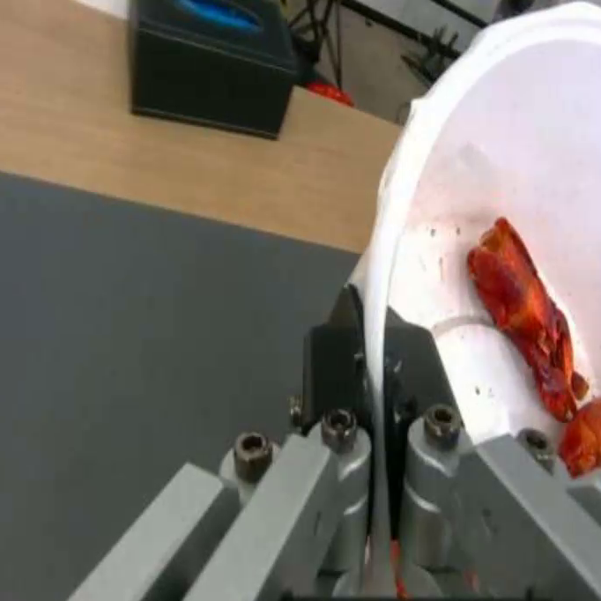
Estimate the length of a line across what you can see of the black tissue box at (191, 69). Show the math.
Real size ≈ 20.3 cm
Edges: (130, 69), (295, 69)
Size in the image = 295 - 130 = 165 px
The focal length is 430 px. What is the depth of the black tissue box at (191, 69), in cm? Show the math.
Distance from the camera = focal length × real size / size in the image = 430 × 20.3 / 165 = 52.9 cm
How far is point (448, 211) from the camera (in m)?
0.203
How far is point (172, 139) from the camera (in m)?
0.553
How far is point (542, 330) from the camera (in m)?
0.202
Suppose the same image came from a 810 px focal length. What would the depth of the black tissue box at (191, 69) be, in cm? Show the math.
Distance from the camera = focal length × real size / size in the image = 810 × 20.3 / 165 = 99.7 cm
